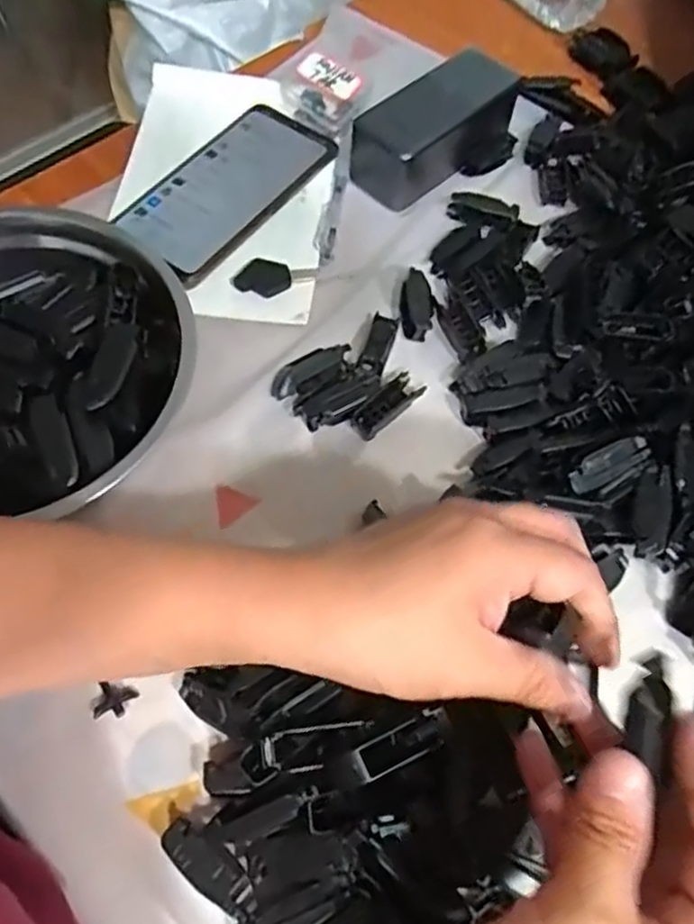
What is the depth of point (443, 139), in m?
0.480
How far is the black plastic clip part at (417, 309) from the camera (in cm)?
45.7
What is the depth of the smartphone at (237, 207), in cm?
49.0
